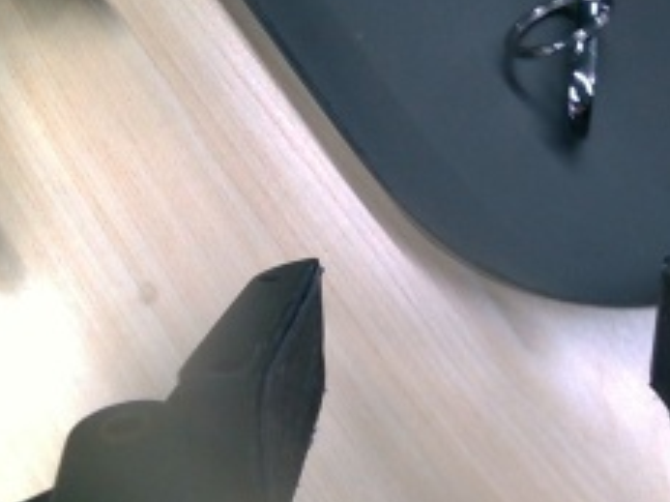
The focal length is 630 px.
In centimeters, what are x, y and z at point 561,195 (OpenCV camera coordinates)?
(6.4, -1.6, 17.1)

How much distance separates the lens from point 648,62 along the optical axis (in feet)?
0.56

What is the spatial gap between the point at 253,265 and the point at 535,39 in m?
0.10

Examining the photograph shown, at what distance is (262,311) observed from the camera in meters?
0.09

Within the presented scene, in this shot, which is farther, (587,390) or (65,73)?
(65,73)

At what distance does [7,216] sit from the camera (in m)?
0.20

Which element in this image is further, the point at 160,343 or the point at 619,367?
the point at 160,343

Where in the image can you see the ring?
[569,39]

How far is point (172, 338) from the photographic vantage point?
18.9cm

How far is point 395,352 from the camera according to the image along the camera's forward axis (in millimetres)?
177

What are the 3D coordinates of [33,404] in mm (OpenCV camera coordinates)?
(-86, 45, 196)

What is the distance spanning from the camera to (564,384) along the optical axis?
0.17 m

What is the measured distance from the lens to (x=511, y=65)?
177 millimetres

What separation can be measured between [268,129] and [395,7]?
0.168ft

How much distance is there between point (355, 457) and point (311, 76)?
110 millimetres

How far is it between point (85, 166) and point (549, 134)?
136mm

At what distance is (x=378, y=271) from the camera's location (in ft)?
0.59

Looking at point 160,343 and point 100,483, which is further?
point 160,343
